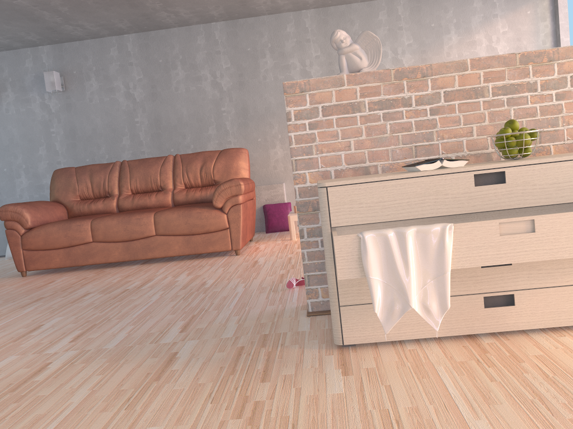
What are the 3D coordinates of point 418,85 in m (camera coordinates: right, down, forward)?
(0.57, -0.56, 2.14)

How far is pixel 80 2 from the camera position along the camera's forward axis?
470cm

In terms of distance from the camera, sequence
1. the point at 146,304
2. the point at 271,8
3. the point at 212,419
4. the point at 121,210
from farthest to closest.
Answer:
the point at 271,8
the point at 121,210
the point at 146,304
the point at 212,419

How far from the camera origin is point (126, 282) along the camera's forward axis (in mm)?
3587

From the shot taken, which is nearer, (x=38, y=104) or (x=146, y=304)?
(x=146, y=304)

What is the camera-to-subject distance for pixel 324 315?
2.24 meters

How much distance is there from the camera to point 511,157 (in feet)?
6.24

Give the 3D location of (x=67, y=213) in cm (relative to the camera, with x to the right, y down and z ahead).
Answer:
(-218, -1, 494)

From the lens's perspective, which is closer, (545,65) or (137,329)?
(545,65)

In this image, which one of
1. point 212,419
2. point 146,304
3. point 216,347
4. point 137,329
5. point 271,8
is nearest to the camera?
point 212,419

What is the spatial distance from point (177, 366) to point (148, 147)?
4.51 m

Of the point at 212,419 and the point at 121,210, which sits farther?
the point at 121,210

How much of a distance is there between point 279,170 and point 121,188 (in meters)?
1.83

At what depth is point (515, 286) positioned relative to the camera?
1738mm

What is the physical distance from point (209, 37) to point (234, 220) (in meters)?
2.68

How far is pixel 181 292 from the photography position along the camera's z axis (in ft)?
9.96

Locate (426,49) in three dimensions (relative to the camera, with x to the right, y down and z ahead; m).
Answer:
(1.58, -1.87, 5.62)

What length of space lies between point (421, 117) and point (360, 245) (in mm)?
867

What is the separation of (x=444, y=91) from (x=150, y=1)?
3.75 metres

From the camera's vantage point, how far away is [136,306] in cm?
281

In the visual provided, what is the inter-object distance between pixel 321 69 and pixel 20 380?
470 centimetres

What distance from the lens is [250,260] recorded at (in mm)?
3916

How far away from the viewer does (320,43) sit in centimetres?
569
